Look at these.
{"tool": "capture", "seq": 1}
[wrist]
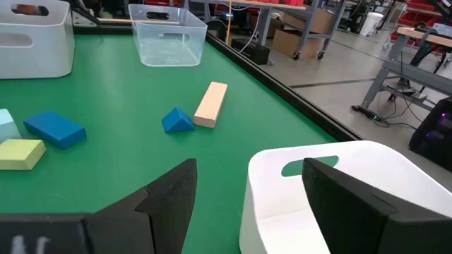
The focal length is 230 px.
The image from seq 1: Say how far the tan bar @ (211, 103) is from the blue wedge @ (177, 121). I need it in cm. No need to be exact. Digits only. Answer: 7
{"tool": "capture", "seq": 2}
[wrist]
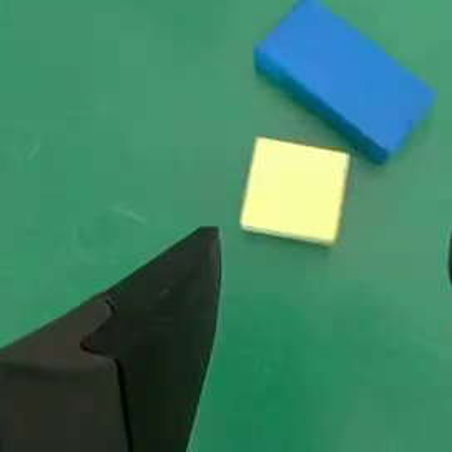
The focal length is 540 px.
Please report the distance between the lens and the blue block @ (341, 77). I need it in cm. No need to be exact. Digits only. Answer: 18
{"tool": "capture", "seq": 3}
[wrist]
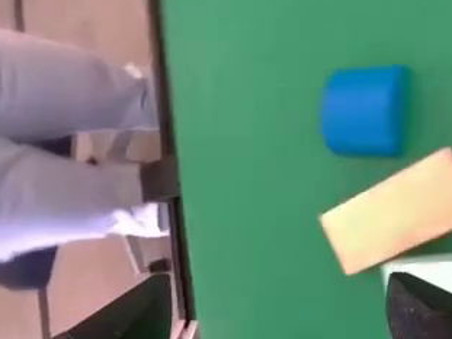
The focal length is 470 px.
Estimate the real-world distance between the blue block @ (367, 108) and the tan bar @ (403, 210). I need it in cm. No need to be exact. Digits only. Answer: 5
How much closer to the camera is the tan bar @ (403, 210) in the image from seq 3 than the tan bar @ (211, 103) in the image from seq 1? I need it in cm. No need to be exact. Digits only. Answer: 14
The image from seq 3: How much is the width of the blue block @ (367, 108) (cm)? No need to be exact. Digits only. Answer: 4
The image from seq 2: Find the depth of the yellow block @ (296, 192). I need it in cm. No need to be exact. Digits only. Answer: 17
